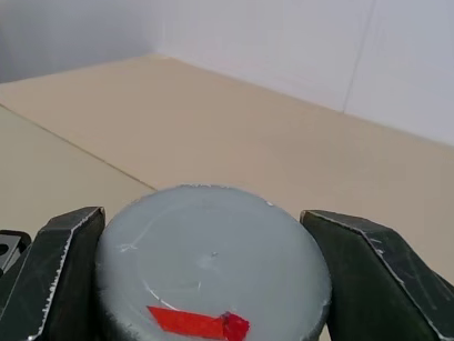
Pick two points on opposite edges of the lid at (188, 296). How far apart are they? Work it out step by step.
Actual size ≈ 4.1 cm
Edge pixels: (96, 278), (324, 324)
Apparent size = √((324 - 96)² + (324 - 278)²) = 233 px
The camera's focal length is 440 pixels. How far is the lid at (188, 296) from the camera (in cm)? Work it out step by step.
Depth = focal length · actual size / apparent size = 440 · 4.1 / 233 = 7.7 cm
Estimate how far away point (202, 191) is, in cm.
10.0
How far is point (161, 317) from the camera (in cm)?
7.3
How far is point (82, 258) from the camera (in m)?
0.078
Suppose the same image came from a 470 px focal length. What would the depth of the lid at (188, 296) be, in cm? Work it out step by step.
Depth = focal length · actual size / apparent size = 470 · 4.1 / 233 = 8.3 cm
